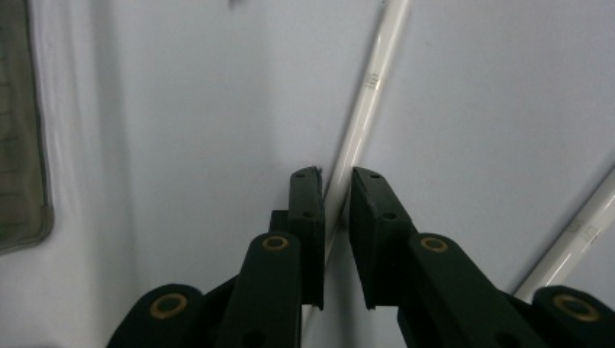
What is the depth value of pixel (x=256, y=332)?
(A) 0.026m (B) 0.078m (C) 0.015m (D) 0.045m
D
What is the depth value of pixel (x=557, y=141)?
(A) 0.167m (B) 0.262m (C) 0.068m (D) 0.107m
D
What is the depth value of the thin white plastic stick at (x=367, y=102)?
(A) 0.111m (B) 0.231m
A
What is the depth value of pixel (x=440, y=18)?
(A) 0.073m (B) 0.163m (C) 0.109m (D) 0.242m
C
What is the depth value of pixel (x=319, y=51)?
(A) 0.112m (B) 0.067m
A
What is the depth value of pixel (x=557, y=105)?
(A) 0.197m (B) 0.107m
B
